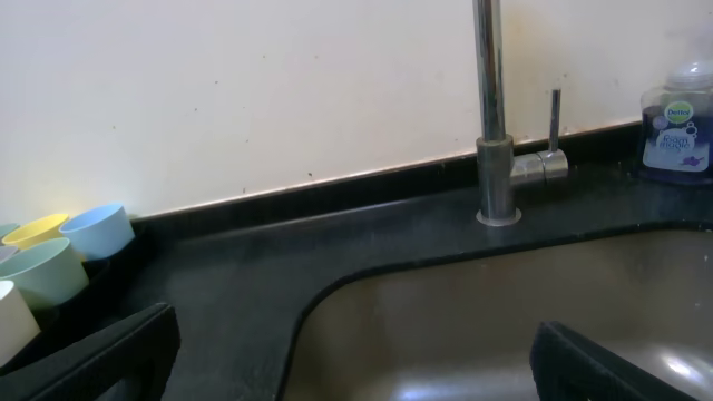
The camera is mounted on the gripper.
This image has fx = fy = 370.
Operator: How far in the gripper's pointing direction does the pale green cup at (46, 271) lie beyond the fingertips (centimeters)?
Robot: 23.1 cm from the fingertips.
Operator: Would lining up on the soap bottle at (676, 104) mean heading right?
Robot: yes
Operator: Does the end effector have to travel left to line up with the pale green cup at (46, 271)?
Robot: yes
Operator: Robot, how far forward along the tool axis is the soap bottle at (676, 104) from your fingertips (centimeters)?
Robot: 30.9 cm more.
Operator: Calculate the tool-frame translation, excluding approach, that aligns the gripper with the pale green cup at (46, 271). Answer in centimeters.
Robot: Move 33.5 cm to the left and 17.1 cm down.
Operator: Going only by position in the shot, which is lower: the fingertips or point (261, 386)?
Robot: Point (261, 386) is lower in the shot.
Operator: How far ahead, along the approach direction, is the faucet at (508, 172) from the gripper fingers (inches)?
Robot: I'd say 10.9 in.
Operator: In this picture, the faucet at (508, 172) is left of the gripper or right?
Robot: For the faucet at (508, 172), it's right.
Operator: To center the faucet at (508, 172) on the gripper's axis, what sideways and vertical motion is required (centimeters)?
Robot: To line the gripper up with the faucet at (508, 172) in its own frame, it should move 15.2 cm to the right and 7.2 cm down.
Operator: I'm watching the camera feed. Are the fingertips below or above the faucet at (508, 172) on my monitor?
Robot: In the image, the fingertips are below the faucet at (508, 172).
